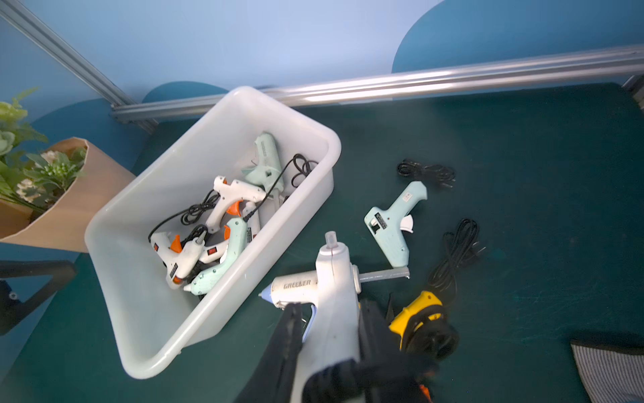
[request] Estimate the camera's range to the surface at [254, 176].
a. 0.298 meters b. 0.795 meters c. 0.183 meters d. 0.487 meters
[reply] d
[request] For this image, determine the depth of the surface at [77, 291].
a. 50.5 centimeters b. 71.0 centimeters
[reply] a
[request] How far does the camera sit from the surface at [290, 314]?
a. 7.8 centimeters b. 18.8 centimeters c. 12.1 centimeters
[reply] a
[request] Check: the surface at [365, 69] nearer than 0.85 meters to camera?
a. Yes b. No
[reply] a
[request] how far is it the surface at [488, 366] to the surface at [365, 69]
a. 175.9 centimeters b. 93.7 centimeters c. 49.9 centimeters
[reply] c
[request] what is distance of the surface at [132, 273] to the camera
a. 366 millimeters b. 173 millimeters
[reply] a
